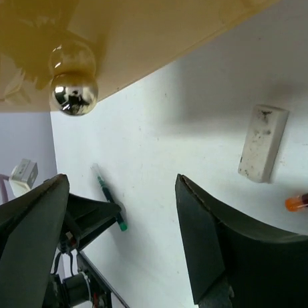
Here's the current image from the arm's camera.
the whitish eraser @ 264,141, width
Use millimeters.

22

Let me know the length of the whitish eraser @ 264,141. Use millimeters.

55

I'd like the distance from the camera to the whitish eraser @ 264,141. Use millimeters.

180

